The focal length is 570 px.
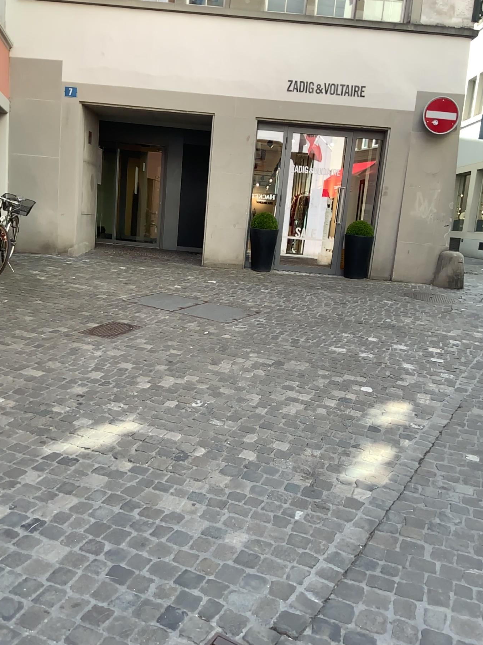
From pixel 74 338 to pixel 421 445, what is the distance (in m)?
2.96

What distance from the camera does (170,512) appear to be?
2.46 metres

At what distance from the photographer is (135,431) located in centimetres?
318

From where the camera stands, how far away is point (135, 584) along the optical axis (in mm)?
2009

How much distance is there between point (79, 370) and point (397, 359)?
262 cm

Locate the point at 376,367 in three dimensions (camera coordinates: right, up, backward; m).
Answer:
(1.10, -0.37, -4.62)

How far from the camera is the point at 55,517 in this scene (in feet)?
7.73

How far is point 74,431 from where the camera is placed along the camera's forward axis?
3129mm

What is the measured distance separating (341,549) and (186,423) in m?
1.32

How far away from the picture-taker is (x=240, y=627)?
185cm

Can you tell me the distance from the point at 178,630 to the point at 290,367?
282 centimetres

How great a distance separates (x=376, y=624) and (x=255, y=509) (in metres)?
0.75

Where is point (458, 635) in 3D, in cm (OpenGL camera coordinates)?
(72, -103, -187)

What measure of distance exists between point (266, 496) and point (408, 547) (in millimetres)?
654

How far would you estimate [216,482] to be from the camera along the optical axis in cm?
272

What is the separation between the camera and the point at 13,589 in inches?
76.4

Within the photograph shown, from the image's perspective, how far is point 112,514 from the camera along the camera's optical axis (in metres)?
2.40

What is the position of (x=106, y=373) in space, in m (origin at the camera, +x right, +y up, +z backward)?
(-0.97, -0.36, -4.07)
